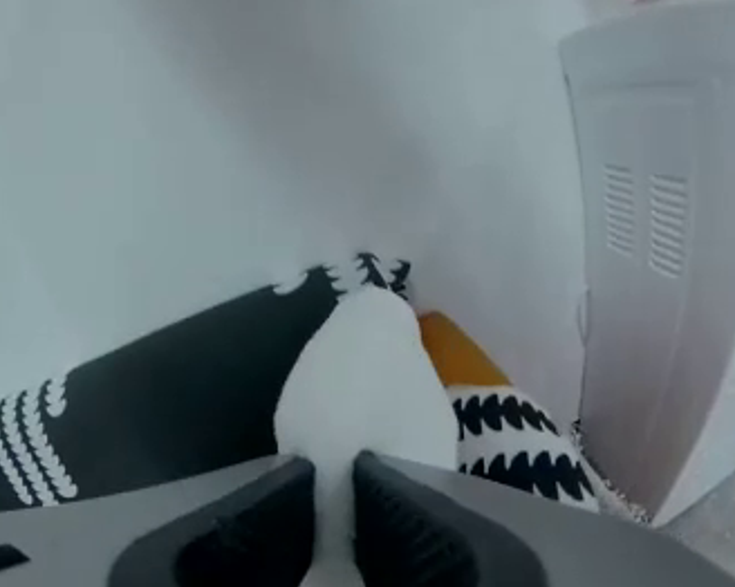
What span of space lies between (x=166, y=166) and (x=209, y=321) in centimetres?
19.3

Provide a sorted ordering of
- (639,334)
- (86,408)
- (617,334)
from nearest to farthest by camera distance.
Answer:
(86,408), (639,334), (617,334)

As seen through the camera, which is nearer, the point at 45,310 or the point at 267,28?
the point at 267,28

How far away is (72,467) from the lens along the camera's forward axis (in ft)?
1.228

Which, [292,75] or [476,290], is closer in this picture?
[292,75]

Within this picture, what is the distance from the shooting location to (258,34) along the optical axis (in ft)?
1.008

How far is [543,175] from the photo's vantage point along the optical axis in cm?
44.7

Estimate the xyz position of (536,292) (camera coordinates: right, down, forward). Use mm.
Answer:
(276, -1, 528)

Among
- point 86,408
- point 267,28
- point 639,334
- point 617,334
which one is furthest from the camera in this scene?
point 617,334

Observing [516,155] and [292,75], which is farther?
[516,155]

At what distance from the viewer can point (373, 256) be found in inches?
16.59

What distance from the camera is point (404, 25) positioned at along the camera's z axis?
13.10 inches

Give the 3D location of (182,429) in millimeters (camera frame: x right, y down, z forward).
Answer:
(-235, 177, 384)

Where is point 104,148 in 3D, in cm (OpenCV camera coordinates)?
(-31.1, -17.2, 31.7)

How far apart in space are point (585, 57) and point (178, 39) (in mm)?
494

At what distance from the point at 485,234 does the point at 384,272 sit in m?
0.163

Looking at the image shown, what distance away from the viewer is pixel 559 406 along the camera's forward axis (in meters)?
0.677

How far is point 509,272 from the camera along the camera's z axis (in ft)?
1.643

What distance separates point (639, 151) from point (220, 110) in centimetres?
49.6

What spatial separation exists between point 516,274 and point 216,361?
444 mm

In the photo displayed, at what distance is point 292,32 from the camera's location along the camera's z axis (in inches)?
12.35

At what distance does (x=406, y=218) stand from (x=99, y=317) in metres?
0.447

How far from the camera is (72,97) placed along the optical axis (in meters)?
0.282
